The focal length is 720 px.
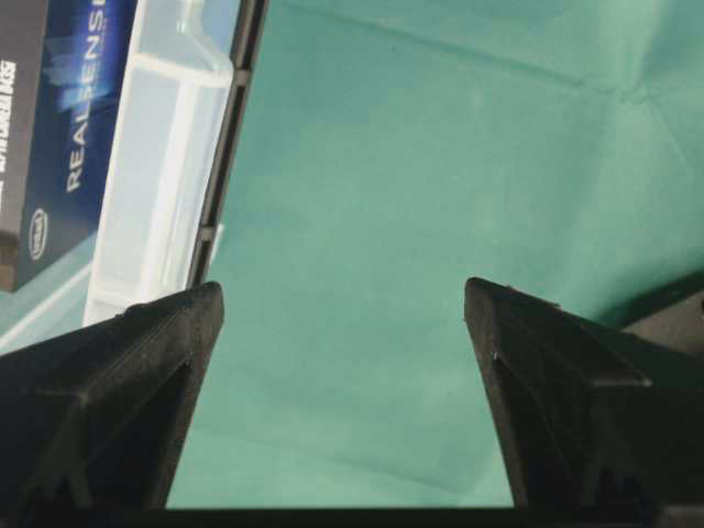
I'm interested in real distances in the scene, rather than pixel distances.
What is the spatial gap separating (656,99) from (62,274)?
272mm

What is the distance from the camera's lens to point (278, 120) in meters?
0.337

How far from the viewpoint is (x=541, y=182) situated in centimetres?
34.0

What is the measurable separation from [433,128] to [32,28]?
176 mm

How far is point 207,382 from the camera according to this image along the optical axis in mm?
390

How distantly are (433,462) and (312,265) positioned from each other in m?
0.133

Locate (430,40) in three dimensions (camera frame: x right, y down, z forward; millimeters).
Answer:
(36, -105, 320)

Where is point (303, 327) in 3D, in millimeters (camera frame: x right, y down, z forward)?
(-25, 28, 375)

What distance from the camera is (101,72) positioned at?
0.276m

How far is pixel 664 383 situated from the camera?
3.64 inches

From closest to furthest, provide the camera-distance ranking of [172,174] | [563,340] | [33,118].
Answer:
1. [563,340]
2. [172,174]
3. [33,118]

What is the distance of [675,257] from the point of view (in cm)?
34.9

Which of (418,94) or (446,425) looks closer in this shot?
(418,94)

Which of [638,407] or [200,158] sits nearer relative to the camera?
[638,407]

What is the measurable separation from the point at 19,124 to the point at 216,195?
0.230ft

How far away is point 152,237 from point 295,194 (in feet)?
0.497

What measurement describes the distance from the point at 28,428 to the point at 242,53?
172 millimetres

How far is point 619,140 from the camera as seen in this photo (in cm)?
33.1

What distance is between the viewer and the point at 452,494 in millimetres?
405

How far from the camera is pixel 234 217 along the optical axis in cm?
35.5

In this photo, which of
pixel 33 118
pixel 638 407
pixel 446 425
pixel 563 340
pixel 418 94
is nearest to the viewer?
pixel 638 407

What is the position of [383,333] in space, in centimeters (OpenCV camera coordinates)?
(1.7, 3.1, 37.3)

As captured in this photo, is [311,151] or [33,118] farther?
[311,151]
